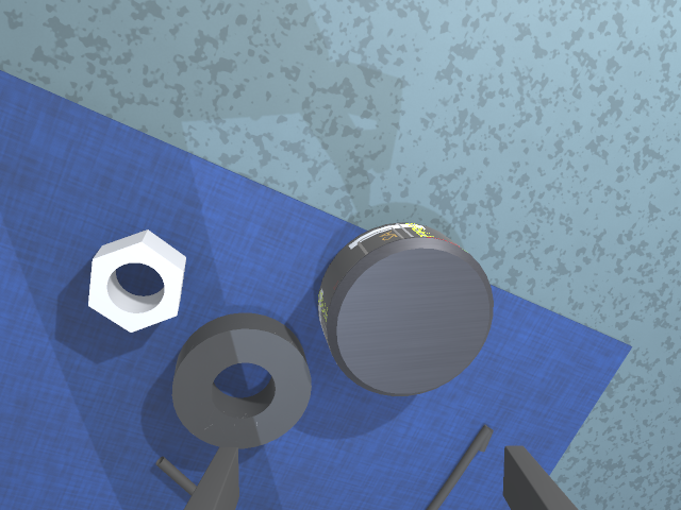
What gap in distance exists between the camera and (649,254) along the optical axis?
32.1 cm

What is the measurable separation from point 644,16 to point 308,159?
185 millimetres

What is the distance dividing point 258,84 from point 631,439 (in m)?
0.33

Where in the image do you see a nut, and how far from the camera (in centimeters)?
[129,303], 25.6 centimeters

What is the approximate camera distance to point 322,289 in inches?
10.75

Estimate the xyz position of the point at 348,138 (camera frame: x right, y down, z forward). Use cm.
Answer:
(0.4, -5.7, 26.5)

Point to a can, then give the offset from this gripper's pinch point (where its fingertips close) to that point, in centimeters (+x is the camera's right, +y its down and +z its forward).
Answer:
(404,309), offset (2.2, -3.3, 11.0)

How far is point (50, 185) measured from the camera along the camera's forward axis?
0.798ft

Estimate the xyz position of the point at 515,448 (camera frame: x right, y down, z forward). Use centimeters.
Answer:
(4.7, 5.2, 14.6)

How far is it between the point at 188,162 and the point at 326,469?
0.19 metres

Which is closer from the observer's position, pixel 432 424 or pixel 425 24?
pixel 425 24

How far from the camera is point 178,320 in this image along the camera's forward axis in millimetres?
275

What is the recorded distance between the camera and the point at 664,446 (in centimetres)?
37.4

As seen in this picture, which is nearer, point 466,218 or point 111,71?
point 111,71

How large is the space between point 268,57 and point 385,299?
123 mm

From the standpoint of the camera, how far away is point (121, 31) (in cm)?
23.2

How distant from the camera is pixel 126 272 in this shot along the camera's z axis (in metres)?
0.26

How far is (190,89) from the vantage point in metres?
0.24

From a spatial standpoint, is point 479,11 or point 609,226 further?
point 609,226
